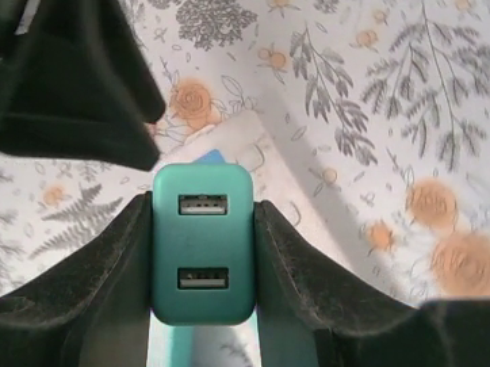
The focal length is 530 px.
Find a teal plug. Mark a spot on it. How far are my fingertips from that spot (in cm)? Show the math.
Where the fingertips would meet: pixel (204, 210), depth: about 14.9 cm
Teal plug: pixel (203, 279), depth: about 12.9 cm
Ahead = object depth - fingertip depth = 12.9 - 14.9 = -2.0 cm
Right of the fingertips: about 0.0 cm
Down from the fingertips: about 1.4 cm
Total distance = sqrt(ahead^2 + right^2 + down^2) = sqrt((-2.0)^2 + 0.0^2 + 1.4^2) = 2.4 cm
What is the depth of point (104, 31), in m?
0.24
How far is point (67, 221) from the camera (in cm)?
37.7
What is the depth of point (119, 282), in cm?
8.8
